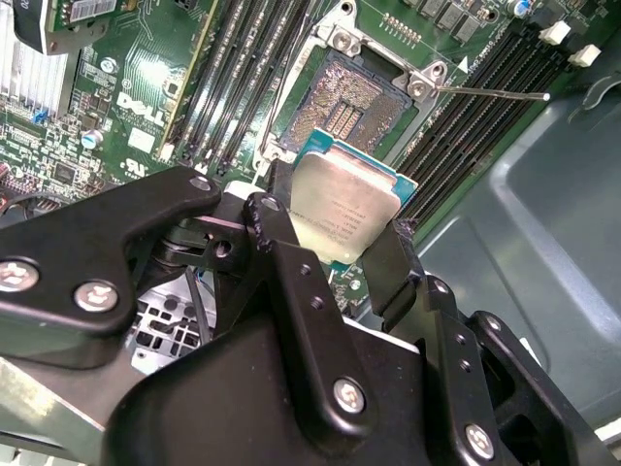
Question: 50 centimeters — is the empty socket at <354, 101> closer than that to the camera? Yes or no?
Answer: yes

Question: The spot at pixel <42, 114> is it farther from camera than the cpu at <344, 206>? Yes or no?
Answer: yes

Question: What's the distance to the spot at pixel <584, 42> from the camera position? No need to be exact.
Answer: The spot at pixel <584, 42> has a depth from the camera of 17 centimeters.

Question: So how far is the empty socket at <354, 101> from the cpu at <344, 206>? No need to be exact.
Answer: The segment joining the empty socket at <354, 101> and the cpu at <344, 206> has a length of 8 centimeters.

